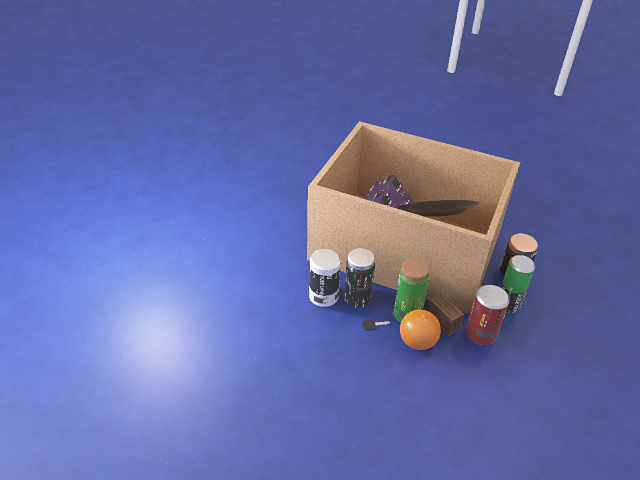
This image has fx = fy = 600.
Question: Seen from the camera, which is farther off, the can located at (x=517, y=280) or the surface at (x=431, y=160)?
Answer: the surface at (x=431, y=160)

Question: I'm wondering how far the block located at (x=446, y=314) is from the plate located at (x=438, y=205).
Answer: approx. 0.32 m

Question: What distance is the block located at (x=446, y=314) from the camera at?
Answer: approx. 1.26 m

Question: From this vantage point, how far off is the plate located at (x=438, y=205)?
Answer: approx. 1.47 m

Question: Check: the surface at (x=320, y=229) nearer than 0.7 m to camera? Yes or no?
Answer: no

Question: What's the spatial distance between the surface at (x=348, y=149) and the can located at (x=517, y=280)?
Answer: approx. 0.49 m

